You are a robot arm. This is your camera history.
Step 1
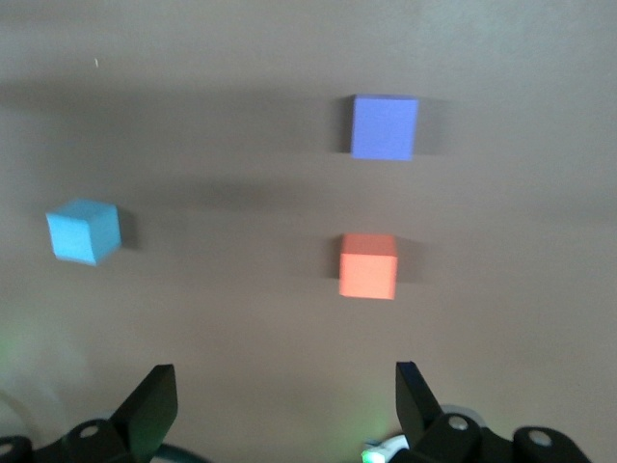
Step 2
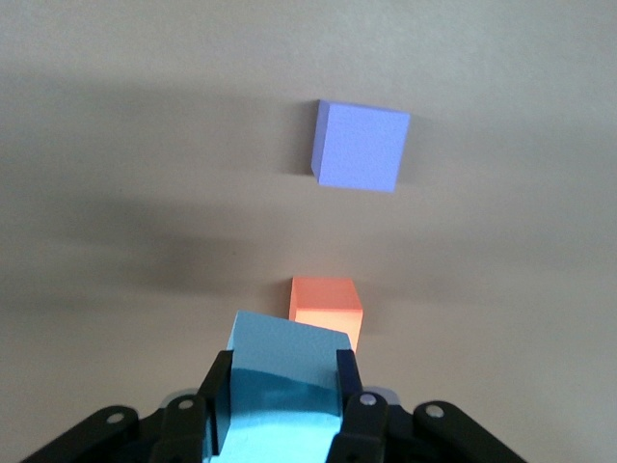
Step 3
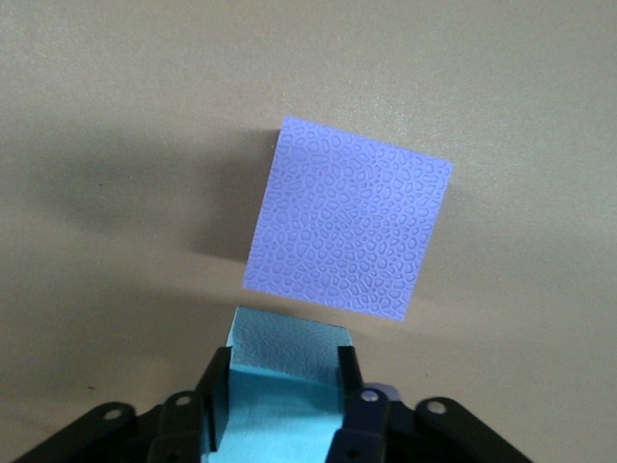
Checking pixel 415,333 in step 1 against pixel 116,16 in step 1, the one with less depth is pixel 116,16 in step 1.
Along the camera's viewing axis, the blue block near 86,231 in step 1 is 19 in out.
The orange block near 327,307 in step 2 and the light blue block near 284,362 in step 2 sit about 8 in from each other.
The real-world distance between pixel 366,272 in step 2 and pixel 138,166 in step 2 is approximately 9 in.
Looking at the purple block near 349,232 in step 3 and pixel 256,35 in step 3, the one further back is pixel 256,35 in step 3.
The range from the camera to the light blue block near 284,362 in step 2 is 6 in.
